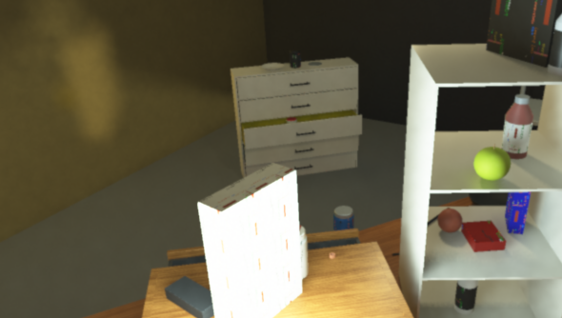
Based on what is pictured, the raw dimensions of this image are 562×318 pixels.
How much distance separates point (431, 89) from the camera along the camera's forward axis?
97.5cm

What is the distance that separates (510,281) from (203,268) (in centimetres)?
87.8

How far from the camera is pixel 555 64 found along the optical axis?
94.1 cm

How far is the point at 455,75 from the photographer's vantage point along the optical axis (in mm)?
974

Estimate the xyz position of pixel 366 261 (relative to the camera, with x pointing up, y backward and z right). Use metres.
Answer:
(-0.231, -1.142, 0.192)

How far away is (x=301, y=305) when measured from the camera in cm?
102.6

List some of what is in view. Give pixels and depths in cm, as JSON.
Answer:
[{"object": "box", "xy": [483, 236], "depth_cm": 120.2}, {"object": "bottle", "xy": [517, 128], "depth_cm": 110.2}]

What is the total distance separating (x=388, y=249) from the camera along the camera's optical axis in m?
1.610

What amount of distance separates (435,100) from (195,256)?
2.254 feet

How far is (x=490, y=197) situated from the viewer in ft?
6.059

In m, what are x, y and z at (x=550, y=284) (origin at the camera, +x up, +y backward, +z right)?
(-0.305, -1.198, 0.655)

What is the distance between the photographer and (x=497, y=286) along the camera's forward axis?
4.618 feet

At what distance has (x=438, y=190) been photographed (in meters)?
1.024
